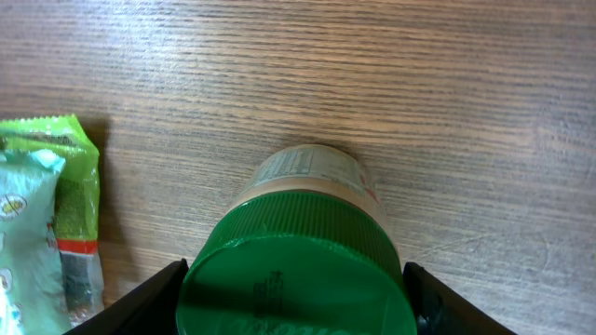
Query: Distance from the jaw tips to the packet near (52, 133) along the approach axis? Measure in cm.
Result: 7.5 cm
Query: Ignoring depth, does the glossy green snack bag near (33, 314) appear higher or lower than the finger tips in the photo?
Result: Lower
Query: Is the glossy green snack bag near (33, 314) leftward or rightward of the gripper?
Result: Left
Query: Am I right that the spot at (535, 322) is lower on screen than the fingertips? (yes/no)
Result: Yes
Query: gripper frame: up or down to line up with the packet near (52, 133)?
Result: Up
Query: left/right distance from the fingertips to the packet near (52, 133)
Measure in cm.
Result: Left by 12.6 cm
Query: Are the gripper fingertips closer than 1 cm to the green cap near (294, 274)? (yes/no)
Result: No
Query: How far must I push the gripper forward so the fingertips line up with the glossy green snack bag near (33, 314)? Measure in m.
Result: 0.039 m
